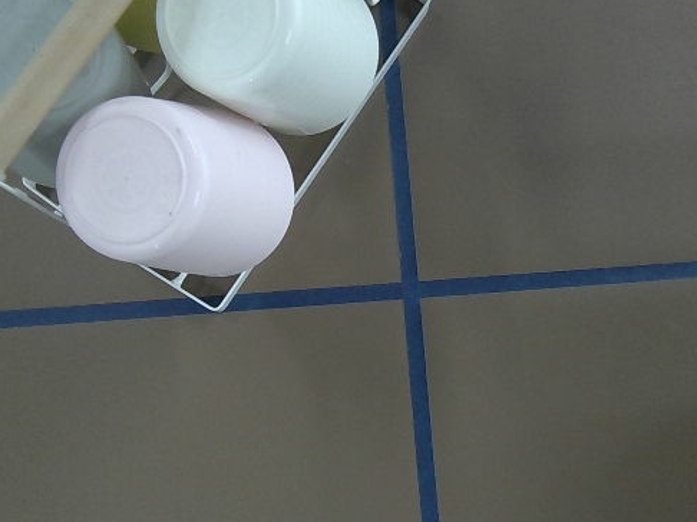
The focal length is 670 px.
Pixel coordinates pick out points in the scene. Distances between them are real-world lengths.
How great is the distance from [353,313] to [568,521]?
0.561 ft

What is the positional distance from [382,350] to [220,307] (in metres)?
0.096

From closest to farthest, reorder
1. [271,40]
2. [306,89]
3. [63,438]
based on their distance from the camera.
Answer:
1. [271,40]
2. [306,89]
3. [63,438]

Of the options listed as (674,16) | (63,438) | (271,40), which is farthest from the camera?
(674,16)

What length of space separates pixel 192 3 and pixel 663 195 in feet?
0.972

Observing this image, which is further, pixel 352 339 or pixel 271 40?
pixel 352 339

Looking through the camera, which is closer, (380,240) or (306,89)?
(306,89)

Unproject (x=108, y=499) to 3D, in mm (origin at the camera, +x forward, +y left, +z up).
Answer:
(369, 134, -133)

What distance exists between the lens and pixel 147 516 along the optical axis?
369 mm

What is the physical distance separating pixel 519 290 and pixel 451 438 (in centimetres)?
9.5

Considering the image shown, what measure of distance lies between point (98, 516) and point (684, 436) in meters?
0.338

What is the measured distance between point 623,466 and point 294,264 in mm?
223

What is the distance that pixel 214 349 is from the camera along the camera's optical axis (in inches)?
15.02

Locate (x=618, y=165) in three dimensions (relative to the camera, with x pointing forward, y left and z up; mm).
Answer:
(403, -163, 57)

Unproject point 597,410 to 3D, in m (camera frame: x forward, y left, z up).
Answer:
(0.384, -0.144, -0.087)

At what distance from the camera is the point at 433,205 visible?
39.6 cm

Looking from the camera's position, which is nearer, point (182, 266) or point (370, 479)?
point (182, 266)

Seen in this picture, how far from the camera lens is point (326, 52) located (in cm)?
26.2

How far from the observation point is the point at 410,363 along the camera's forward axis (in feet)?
1.260

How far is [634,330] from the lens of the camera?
0.390m

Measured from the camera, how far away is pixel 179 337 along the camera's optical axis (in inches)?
15.03

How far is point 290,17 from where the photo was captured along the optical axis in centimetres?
23.9

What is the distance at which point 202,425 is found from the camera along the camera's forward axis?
1.233 feet
